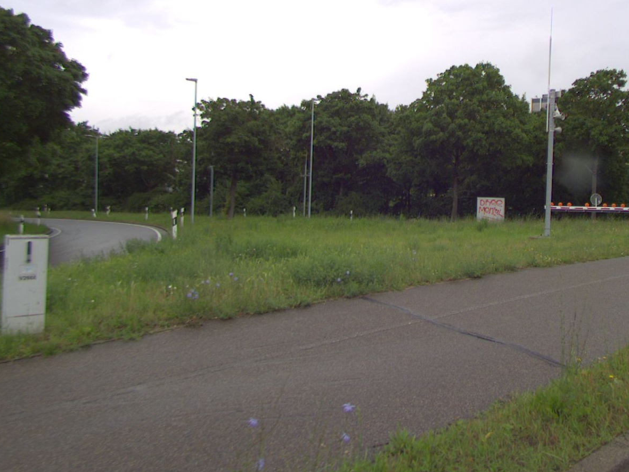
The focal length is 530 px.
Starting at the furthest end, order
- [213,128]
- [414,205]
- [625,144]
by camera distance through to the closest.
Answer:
[414,205]
[625,144]
[213,128]

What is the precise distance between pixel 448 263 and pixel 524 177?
39519 mm

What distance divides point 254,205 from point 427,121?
75.8 ft

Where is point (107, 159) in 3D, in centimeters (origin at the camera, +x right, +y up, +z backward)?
(-2718, 987, -7369)

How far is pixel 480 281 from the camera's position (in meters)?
7.98

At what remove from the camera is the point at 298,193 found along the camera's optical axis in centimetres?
5380

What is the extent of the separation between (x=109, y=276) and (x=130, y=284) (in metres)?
1.48

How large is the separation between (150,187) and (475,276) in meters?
78.2

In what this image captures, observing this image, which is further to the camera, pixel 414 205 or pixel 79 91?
pixel 414 205

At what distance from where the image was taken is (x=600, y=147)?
127ft

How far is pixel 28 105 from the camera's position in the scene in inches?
980

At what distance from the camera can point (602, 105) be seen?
3681cm

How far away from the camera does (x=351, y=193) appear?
50.9 m

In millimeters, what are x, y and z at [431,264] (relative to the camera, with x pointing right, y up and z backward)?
(2079, -492, -9248)

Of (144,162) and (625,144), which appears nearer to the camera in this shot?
(625,144)

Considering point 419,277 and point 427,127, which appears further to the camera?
point 427,127

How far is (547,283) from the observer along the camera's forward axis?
26.0 ft

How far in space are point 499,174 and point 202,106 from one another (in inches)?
1124

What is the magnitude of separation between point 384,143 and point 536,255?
131ft

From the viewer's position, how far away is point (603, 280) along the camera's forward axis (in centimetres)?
825

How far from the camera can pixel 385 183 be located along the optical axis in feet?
188

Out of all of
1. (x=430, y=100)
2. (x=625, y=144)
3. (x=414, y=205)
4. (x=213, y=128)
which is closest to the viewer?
(x=213, y=128)

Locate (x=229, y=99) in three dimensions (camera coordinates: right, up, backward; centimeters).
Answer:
(-612, 955, -3905)
